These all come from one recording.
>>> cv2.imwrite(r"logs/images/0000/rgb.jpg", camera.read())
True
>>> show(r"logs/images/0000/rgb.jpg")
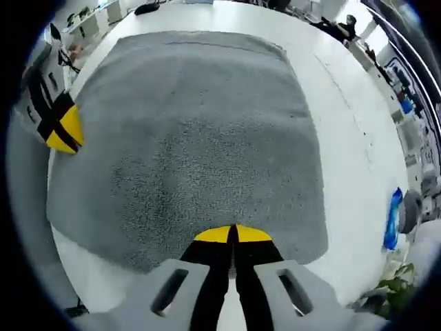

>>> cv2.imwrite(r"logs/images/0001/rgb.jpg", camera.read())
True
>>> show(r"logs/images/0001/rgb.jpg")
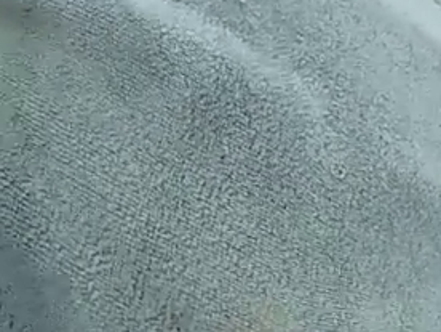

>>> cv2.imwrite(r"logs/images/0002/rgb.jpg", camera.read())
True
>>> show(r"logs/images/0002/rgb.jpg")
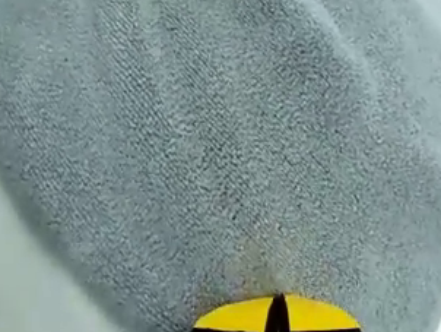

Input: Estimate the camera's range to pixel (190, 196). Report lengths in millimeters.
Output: approx. 115 millimetres
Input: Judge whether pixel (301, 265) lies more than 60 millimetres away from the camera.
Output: yes
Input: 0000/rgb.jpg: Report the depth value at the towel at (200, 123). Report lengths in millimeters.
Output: approx. 138 millimetres
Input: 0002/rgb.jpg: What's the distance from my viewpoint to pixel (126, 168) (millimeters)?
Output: approx. 110 millimetres
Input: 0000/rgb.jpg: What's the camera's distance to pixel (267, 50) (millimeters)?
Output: approx. 206 millimetres
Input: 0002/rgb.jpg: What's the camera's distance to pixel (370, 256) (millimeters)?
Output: approx. 129 millimetres
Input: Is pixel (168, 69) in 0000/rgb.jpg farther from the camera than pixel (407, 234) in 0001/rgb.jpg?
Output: yes
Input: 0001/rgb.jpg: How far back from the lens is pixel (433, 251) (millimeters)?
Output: approx. 132 millimetres
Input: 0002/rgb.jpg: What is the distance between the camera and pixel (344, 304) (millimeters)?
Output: approx. 123 millimetres
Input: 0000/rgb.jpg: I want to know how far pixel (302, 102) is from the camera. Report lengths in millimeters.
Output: approx. 178 millimetres
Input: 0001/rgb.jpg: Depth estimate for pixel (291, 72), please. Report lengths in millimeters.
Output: approx. 132 millimetres
